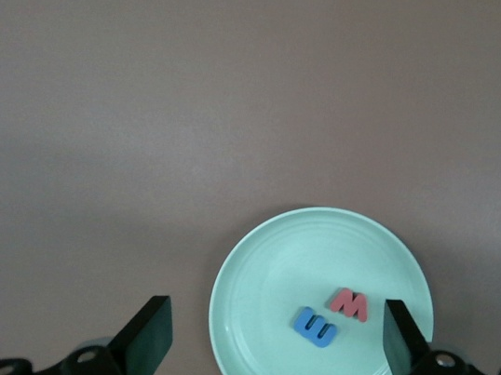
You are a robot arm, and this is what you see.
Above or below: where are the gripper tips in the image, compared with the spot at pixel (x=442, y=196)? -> The gripper tips appear below the spot at pixel (x=442, y=196) in the image.
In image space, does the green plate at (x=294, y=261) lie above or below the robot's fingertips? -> The green plate at (x=294, y=261) appears above the robot's fingertips in the image.
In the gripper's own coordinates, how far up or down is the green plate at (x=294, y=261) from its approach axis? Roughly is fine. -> Shift 3cm down.
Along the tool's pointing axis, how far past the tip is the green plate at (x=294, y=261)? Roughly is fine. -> About 18cm, forward only.
